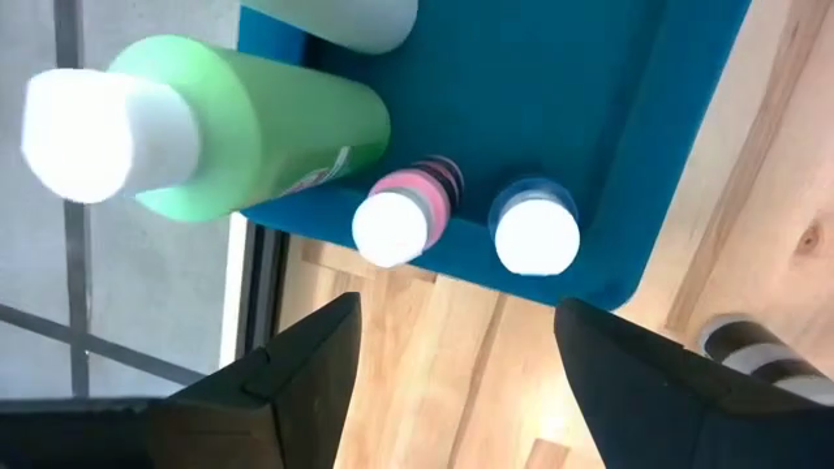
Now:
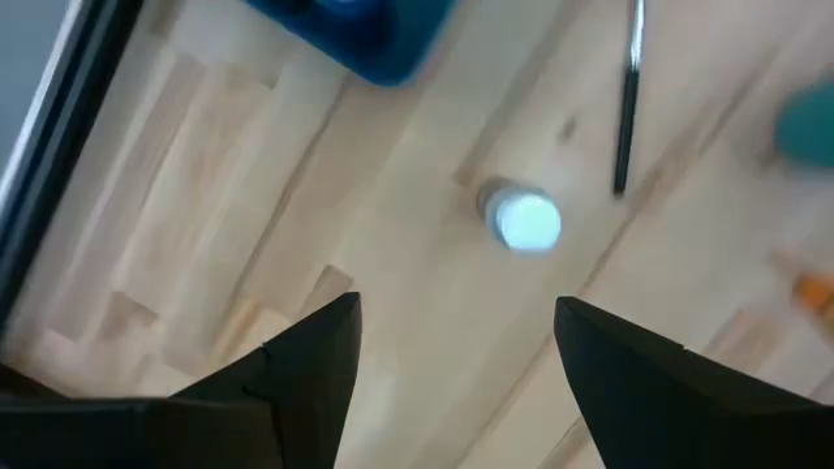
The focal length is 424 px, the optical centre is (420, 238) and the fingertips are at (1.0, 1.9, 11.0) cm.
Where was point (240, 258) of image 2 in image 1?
[442, 450]
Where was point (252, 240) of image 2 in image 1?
[450, 431]
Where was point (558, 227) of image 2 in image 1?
out of view
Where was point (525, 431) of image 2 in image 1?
out of view
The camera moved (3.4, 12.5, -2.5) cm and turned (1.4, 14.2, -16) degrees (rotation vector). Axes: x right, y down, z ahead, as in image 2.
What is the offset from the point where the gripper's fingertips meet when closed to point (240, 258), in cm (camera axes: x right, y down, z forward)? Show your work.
Same point in image 1: (442, 450)
Lens distortion: small
Without the rotation = (442, 450) rotated by (-1.4, -14.2, 16) degrees = (272, 454)
Parallax in y = 454 - 258 = 196 px
Pixels from centre = 454 - 238 = 216 px
Depth = (focal length * move down - pixels from centre * move ahead) / parallax = (424 * 12.5 - 216 * (-2.5)) / 196 = (5300 - (-540)) / 196 = 5840 / 196 = 29.8 cm
Right of the camera = (x - centre x) * depth / focal length = (240 - 420) * 29.8 / 424 = -12.7 cm
Down from the camera = (y - centre y) * depth / focal length = (258 - 238) * 29.8 / 424 = 1.4 cm
Offset = (right, down, depth) - fingertips = (-12.7, 1.4, 29.8) - (1.0, 1.9, 11.0) = (-13.7, -0.5, 18.8) cm
Between the fingers? no
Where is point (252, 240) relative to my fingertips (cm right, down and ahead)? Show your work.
Same point in image 1: (450, 431)
Lens distortion: small
Without the rotation = (450, 431) rotated by (-1.4, -14.2, 16) degrees = (286, 435)
Parallax in y = 435 - 240 = 195 px
Pixels from centre = 435 - 238 = 197 px
Depth = (focal length * move down - pixels from centre * move ahead) / parallax = (424 * 12.5 - 197 * (-2.5)) / 195 = (5300 - (-492.5)) / 195 = 5792.5 / 195 = 29.7 cm
Right of the camera = (x - centre x) * depth / focal length = (252 - 420) * 29.7 / 424 = -11.8 cm
Down from the camera = (y - centre y) * depth / focal length = (240 - 238) * 29.7 / 424 = 0.1 cm
Offset = (right, down, depth) - fingertips = (-11.8, 0.1, 29.7) - (1.0, 1.9, 11.0) = (-12.8, -1.8, 18.7) cm
Between the fingers? no
